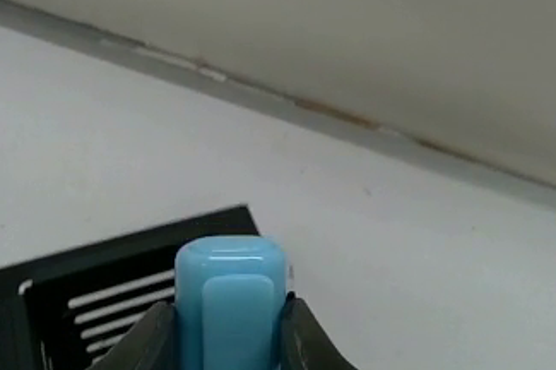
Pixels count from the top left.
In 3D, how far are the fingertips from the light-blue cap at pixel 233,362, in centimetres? 1.3 centimetres.
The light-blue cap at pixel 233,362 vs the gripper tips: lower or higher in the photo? Lower.
